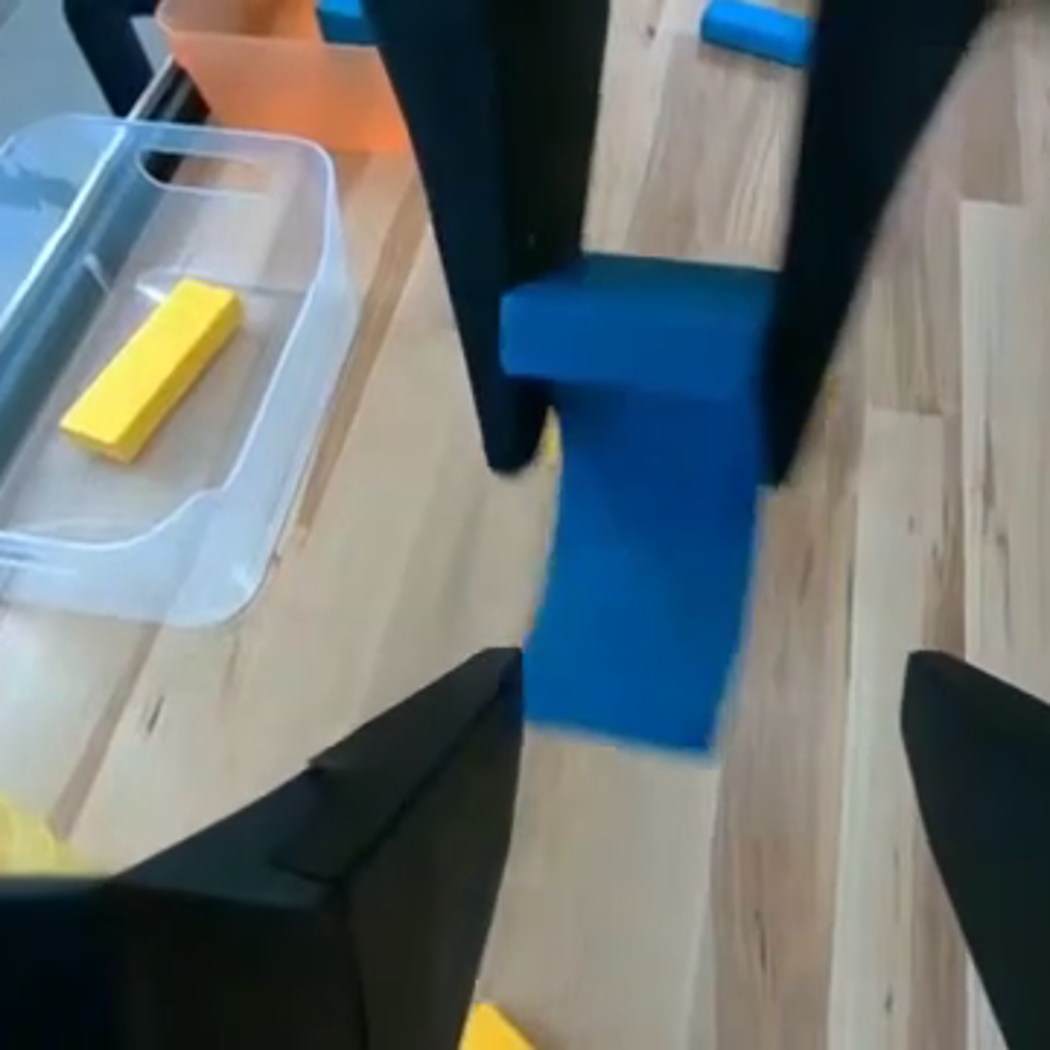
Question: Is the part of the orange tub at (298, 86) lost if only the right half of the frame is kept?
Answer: yes

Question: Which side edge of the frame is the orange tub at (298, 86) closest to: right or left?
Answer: left

